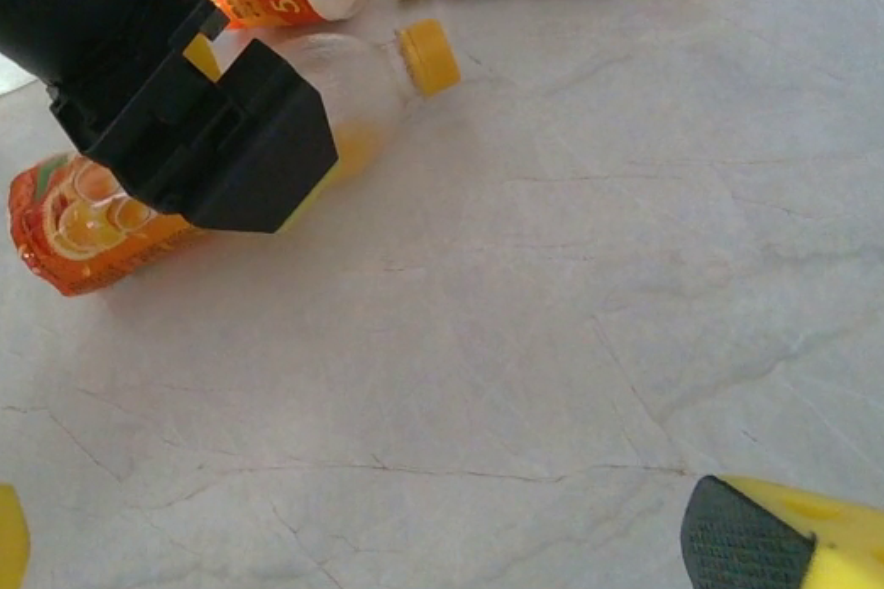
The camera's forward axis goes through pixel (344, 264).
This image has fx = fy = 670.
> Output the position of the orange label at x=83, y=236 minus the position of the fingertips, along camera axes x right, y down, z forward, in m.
(-0.112, -0.047, 0.188)
